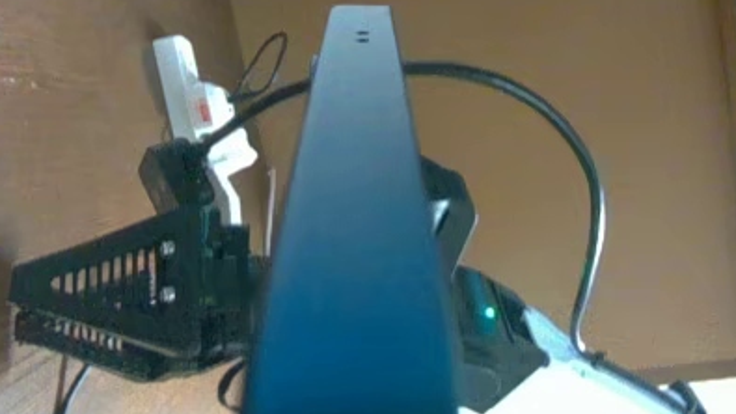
<question>What's the distance to point (45,8) from the camera position in inches? Tell me briefly.</question>
<answer>Looks like 17 inches.</answer>
<question>What's the distance to point (71,146) from the camera position in inches? Tell me briefly.</question>
<answer>Looks like 17 inches.</answer>
<question>What's the distance to point (140,127) from the camera position in inches? Tell me briefly.</question>
<answer>Looks like 22 inches.</answer>
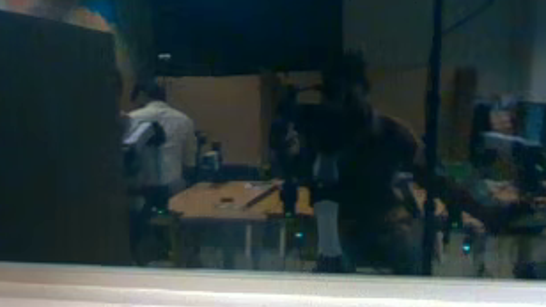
<question>What's the distance to point (300,80) from the camera position in inches? Tell me briefly.</question>
<answer>Looks like 33 inches.</answer>
<question>What's the distance to point (341,86) from the camera position in inches? Tell me briefly.</question>
<answer>Looks like 33 inches.</answer>
<question>What's the distance to point (218,87) from the camera position in inches? Tell me briefly.</question>
<answer>Looks like 34 inches.</answer>
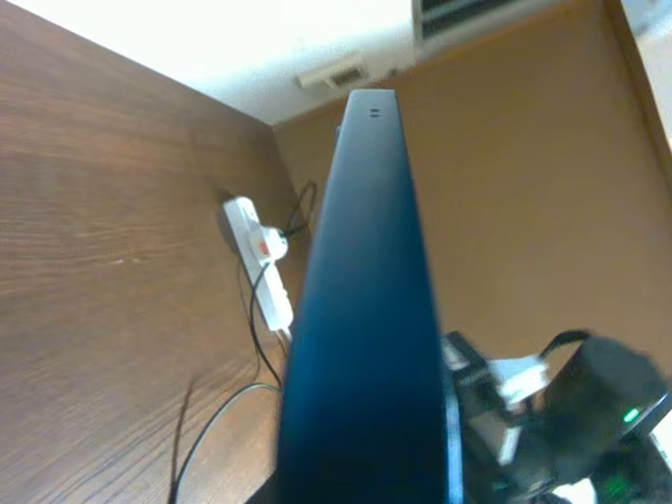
<question>What's the distance to point (609,415) from the camera position in inches? Tell me briefly.</question>
<answer>Looks like 11 inches.</answer>
<question>What's the distance to point (534,199) from the camera position in inches? Tell me briefly.</question>
<answer>Looks like 37 inches.</answer>
<question>What's the distance to point (59,97) from the camera position in inches? Tell me briefly.</question>
<answer>Looks like 18 inches.</answer>
